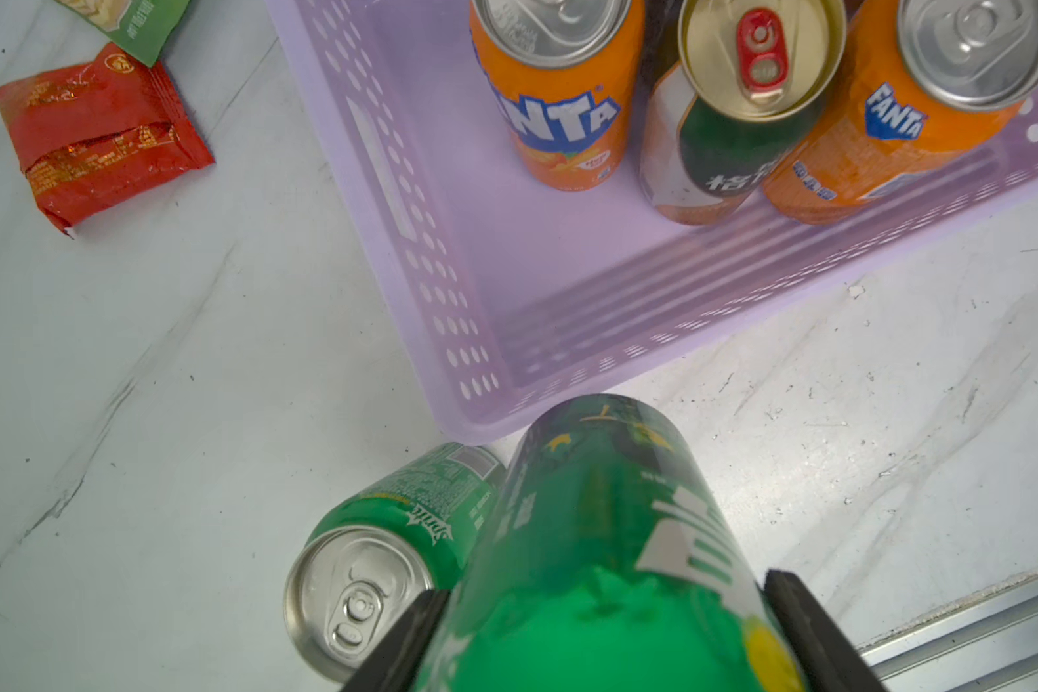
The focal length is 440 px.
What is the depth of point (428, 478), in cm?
19.1
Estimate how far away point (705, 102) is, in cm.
14.7
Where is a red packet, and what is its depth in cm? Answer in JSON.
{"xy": [101, 132], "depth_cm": 24.4}
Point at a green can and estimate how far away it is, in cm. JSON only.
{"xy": [608, 635], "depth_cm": 5.5}
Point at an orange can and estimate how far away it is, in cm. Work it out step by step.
Location: (556, 12)
Edges: (485, 74), (636, 74)
Size in pixels = 636 - 485 = 151 px
Real size ~ 5.5 cm
Depth = focal length * real size / size in pixels = 440 * 5.5 / 151 = 16.0 cm
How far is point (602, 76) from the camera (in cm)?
15.4
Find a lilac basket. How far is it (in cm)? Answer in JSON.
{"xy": [547, 291], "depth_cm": 25.8}
